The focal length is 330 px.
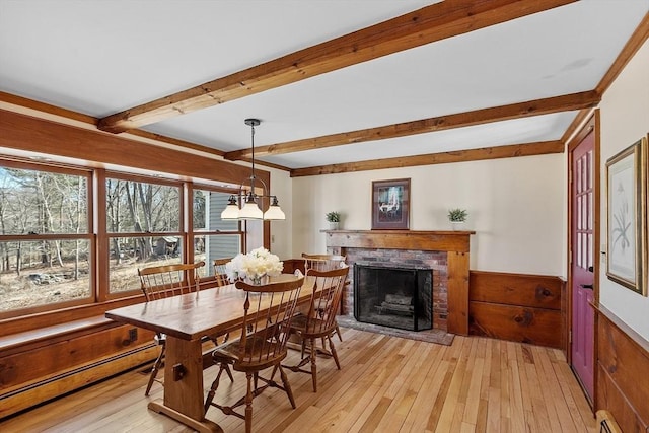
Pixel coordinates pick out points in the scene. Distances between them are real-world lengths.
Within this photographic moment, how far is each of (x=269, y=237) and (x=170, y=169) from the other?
1.83 m

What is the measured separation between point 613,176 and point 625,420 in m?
1.40

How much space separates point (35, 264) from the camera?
9.45 feet

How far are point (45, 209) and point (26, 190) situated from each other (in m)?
0.21

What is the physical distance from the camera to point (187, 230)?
413cm

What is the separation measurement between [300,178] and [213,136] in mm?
2107

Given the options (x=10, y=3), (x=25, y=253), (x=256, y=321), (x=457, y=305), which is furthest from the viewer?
(x=457, y=305)

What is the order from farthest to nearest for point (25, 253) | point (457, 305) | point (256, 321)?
point (457, 305) > point (25, 253) > point (256, 321)

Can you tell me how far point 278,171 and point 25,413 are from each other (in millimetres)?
3917

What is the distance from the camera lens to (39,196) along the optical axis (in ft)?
9.57

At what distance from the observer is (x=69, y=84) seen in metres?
2.27

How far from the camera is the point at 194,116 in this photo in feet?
9.72

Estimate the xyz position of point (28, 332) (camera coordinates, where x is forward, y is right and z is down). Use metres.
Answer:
(2.67, -2.43, 0.95)

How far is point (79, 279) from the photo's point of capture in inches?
124

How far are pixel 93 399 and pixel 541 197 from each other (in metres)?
4.92

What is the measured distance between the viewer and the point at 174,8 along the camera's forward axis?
1.47m

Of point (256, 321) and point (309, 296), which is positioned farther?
point (309, 296)

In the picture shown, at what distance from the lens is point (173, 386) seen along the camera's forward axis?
2.41 metres

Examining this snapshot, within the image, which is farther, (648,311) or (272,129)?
(272,129)

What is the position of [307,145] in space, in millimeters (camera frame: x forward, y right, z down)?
(3740, -192, -816)

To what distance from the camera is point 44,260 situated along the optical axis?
293 cm

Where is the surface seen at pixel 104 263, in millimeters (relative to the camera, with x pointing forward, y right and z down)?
(3287, -2218, 471)

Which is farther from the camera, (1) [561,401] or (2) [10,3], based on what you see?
(1) [561,401]
